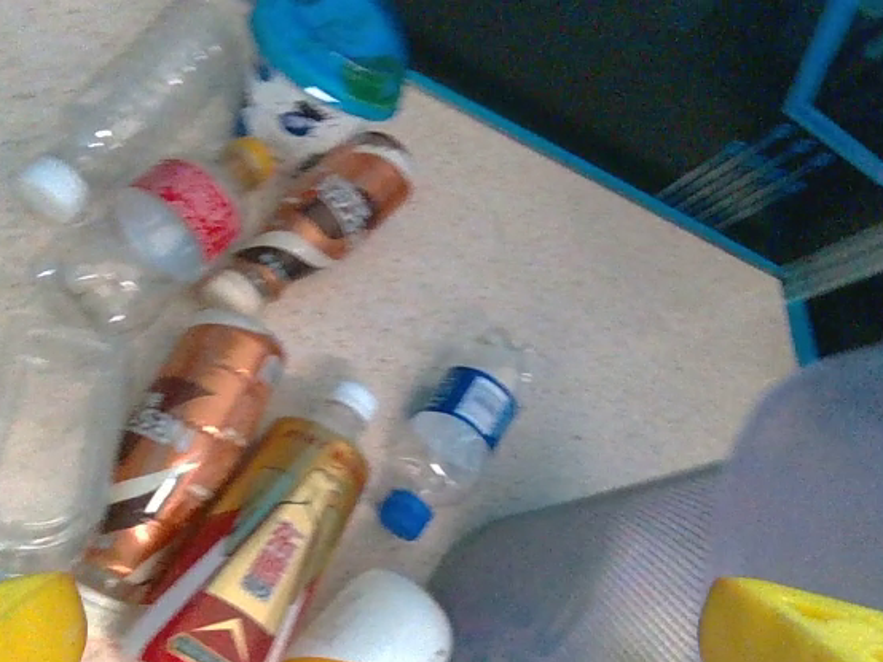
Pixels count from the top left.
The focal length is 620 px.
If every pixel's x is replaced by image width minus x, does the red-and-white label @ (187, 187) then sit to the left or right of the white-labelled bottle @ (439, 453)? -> right
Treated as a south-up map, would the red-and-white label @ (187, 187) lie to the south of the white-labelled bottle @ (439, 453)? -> yes
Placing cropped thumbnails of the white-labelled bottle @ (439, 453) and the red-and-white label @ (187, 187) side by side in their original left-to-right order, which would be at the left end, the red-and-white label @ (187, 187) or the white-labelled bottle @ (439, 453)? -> the red-and-white label
